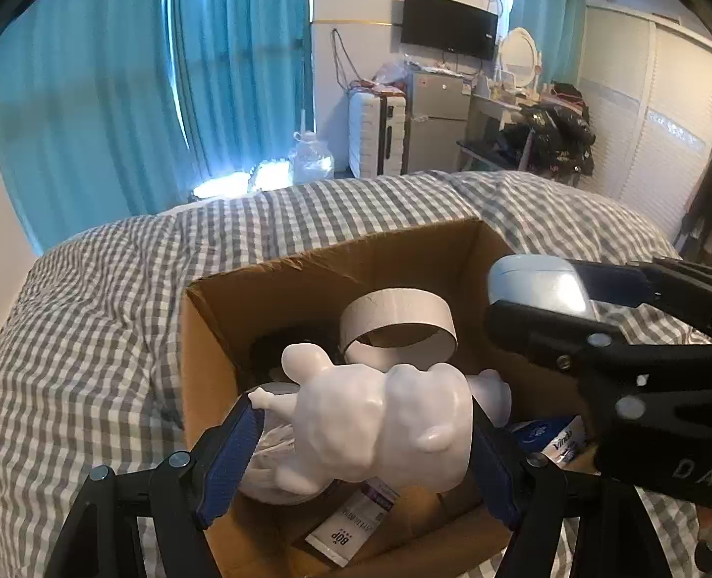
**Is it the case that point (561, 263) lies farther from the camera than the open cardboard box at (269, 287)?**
no

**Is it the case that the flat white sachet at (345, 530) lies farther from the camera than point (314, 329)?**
no

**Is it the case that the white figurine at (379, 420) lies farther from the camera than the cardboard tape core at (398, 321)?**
no

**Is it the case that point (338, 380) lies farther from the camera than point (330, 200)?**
no

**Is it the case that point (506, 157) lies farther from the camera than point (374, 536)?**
yes

